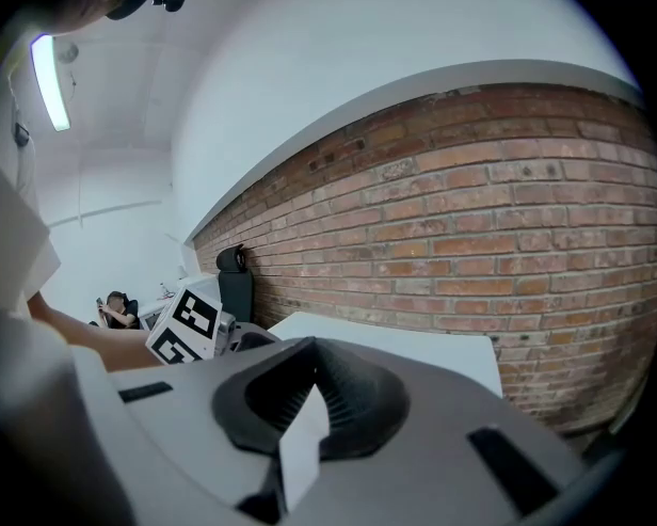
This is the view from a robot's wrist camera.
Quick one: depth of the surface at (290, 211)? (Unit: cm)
65.8 centimetres
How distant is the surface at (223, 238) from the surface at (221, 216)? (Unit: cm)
17.5 centimetres
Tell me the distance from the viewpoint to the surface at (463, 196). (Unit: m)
0.322 metres
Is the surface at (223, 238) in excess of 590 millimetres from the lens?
yes
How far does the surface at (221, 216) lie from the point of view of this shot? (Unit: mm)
1058 millimetres
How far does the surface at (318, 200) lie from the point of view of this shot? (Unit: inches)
22.3 inches
